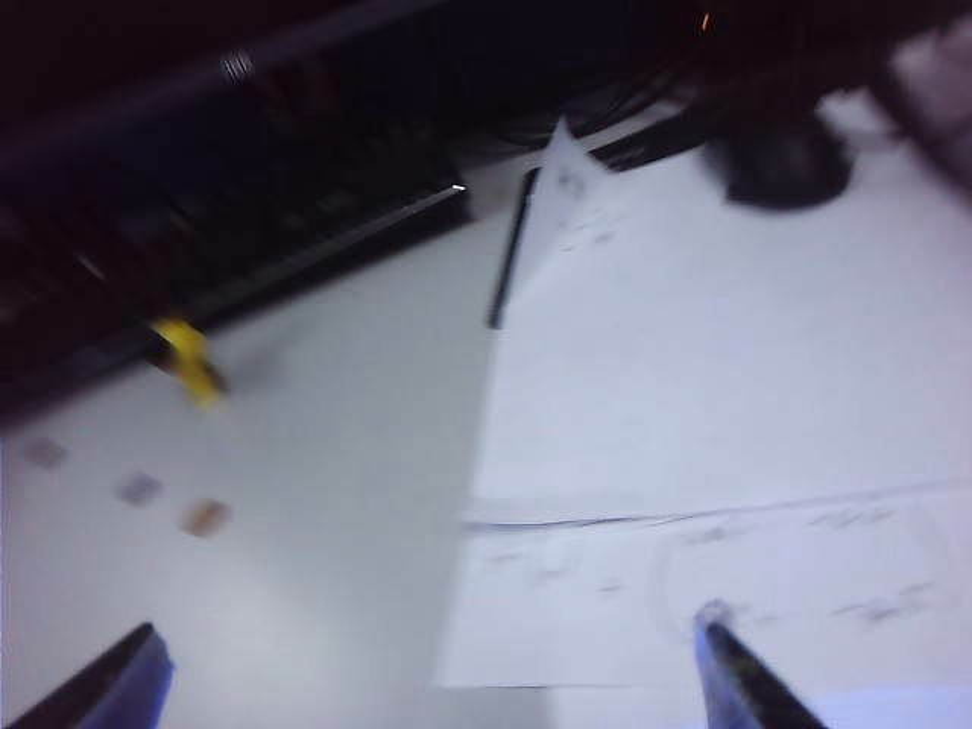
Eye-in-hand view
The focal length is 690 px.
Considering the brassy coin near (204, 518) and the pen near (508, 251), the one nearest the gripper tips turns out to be the brassy coin.
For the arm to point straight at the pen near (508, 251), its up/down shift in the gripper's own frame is 9.0 cm down.
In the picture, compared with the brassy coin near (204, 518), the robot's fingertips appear lower.
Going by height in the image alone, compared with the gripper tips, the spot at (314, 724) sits lower.
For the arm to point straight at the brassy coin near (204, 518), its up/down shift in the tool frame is 16.0 cm down.
